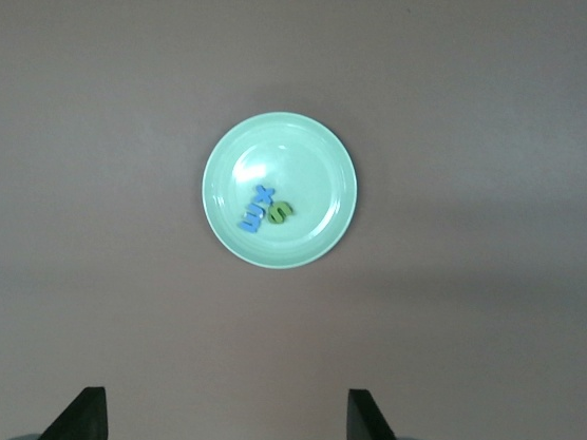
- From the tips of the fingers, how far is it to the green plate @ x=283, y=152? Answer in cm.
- 42.7 centimetres
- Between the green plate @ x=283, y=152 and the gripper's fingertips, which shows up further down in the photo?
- the gripper's fingertips
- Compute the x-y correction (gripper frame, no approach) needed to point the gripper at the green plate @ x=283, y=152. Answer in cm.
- 5.0 centimetres to the right; 16.7 centimetres up
